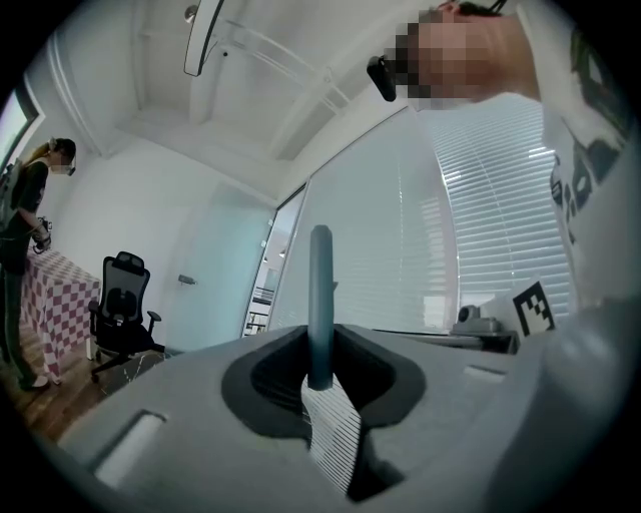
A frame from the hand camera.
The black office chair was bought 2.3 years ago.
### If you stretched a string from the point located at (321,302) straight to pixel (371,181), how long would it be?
0.83 m.

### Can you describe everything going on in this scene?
A gripper holds an upright blue-grey stick-like object over a grey surface in a bright white room with window blinds. A person wearing a dark device on their head is close by at the upper right, and another person stands at the left beside a table with a red and white checkered cloth. A black office chair sits near a pale frosted panel.

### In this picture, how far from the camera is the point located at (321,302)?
0.10 m.

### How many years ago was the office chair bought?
The office chair was bought 2.3 years ago.

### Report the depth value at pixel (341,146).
1.16 m.

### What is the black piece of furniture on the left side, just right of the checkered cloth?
An office chair

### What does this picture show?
It shows a wide-angle view from a gripper in a white room, with a blue-grey upright object at the center and two people nearby.

